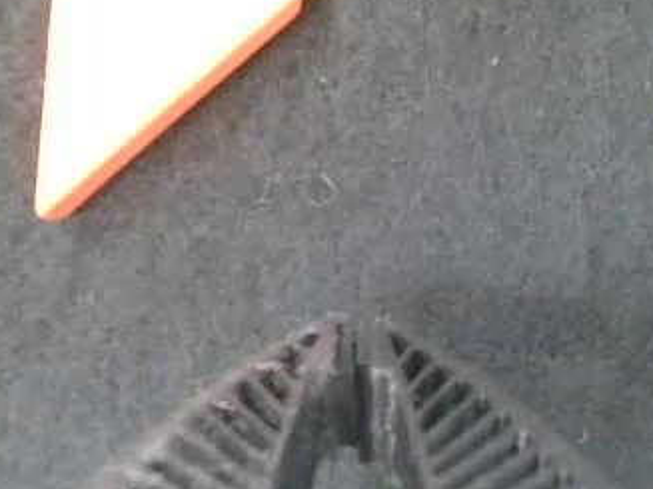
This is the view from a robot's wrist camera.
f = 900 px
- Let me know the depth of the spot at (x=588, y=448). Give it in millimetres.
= 131
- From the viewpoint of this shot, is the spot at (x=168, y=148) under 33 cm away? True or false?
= true
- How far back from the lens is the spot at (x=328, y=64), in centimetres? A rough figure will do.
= 14
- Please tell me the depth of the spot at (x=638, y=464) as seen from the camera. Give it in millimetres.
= 130
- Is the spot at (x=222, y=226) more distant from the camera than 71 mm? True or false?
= true
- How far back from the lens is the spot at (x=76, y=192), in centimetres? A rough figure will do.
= 14
